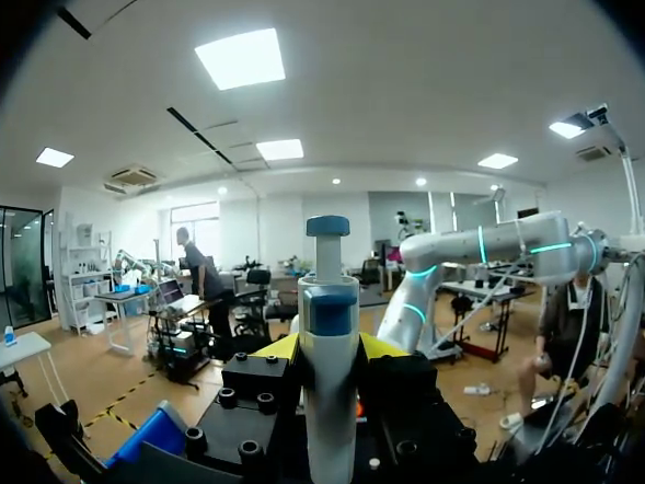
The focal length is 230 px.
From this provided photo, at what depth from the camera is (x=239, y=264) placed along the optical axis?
514.8 cm

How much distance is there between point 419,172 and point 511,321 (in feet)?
10.181

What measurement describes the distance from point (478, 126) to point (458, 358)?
2770 mm

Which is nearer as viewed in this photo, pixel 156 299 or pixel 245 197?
pixel 156 299

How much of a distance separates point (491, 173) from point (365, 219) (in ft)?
10.373

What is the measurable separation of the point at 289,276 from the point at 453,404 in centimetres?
322.8

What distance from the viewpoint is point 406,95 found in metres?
1.836

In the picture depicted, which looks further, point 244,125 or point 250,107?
point 244,125

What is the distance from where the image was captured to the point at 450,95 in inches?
66.93

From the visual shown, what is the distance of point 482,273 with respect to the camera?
3.572 m

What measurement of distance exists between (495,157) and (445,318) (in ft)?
9.561

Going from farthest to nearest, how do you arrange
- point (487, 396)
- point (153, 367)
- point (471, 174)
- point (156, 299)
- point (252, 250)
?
point (252, 250) > point (471, 174) > point (156, 299) > point (153, 367) > point (487, 396)

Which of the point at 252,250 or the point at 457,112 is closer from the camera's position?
the point at 457,112

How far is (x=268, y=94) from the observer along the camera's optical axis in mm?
1782

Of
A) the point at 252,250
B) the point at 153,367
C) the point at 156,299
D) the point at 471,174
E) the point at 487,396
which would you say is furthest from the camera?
the point at 252,250

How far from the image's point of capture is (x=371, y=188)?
5259mm

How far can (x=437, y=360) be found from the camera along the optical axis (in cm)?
199.7

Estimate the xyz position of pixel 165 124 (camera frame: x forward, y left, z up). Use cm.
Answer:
(182.0, 166.5, 126.0)

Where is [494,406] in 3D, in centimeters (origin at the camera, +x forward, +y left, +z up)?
(104.0, -128.7, -123.3)

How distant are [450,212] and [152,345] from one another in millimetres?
6759

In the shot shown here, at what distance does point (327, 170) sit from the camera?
387.4 centimetres

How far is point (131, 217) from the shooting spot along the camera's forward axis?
4020 mm

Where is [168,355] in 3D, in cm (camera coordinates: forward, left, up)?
(187.9, 167.5, -120.4)
